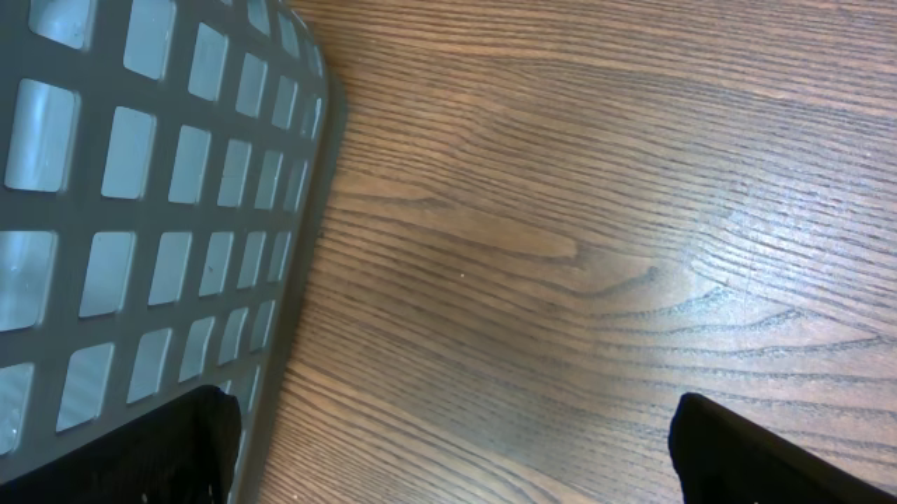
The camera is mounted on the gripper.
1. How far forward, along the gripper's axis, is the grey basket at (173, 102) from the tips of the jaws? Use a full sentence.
The forward distance from the fingertips along the gripper's axis to the grey basket at (173, 102) is 0.074 m.
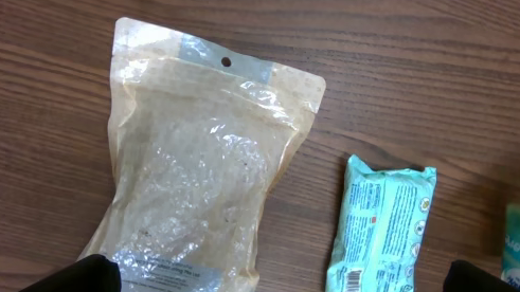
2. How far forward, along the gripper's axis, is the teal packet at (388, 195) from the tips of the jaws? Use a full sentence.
The forward distance from the fingertips along the gripper's axis to the teal packet at (388, 195) is 0.162 m.
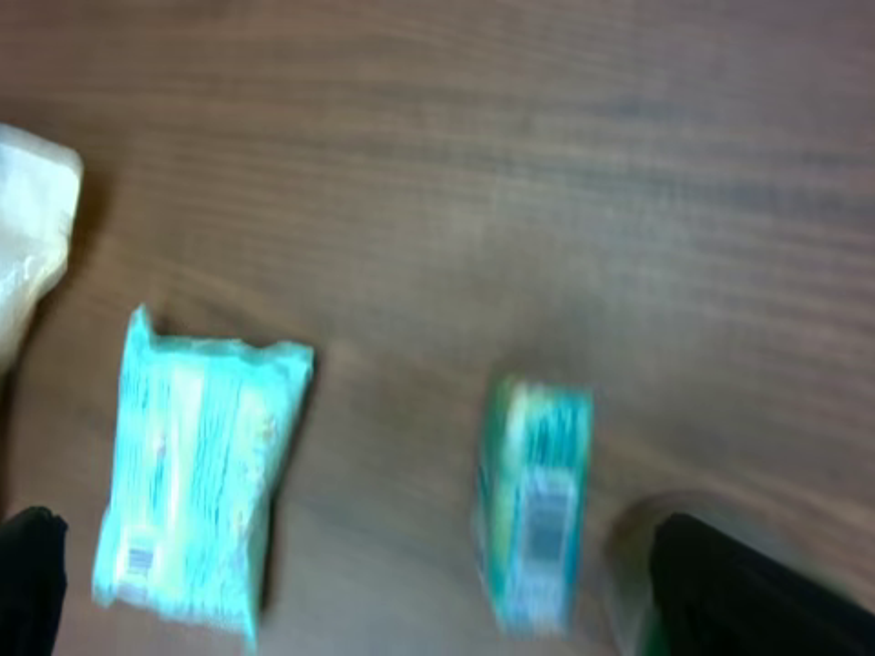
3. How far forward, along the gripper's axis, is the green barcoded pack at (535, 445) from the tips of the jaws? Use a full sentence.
The forward distance from the fingertips along the gripper's axis to the green barcoded pack at (535, 445) is 0.080 m.
